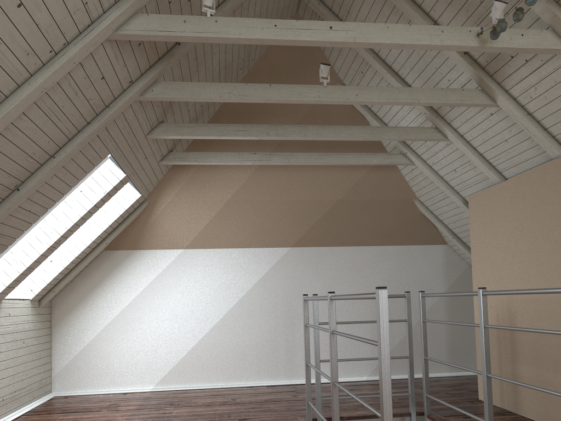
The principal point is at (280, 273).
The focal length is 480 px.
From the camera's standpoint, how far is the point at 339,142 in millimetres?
4110

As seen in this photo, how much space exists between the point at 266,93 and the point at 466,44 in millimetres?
1019

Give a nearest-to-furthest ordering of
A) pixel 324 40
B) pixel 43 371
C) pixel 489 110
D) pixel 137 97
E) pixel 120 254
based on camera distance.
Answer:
1. pixel 324 40
2. pixel 137 97
3. pixel 489 110
4. pixel 43 371
5. pixel 120 254

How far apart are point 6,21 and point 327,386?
11.8 feet

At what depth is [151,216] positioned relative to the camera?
169 inches

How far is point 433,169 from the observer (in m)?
3.89

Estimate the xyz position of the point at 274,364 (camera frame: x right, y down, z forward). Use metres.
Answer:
(-0.05, 0.86, 4.54)

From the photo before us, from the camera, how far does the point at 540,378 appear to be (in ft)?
9.57

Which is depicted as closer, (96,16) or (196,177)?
(96,16)

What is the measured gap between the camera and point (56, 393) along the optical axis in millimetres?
4277

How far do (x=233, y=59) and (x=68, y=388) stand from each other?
312 cm

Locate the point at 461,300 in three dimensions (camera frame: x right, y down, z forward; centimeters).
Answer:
(180, 27, 480)

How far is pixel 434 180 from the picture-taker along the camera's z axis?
394 cm

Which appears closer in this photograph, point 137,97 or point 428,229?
point 137,97

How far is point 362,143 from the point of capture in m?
4.14

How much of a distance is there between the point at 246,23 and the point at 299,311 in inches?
117

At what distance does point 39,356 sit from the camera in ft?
13.2

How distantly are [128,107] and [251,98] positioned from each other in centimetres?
67

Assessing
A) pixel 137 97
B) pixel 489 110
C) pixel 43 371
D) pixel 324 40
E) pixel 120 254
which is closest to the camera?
pixel 324 40

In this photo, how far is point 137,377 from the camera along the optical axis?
173 inches

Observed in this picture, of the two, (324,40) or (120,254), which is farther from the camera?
(120,254)

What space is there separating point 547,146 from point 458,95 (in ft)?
1.91

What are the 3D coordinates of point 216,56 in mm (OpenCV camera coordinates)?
(-403, -1353, 3014)
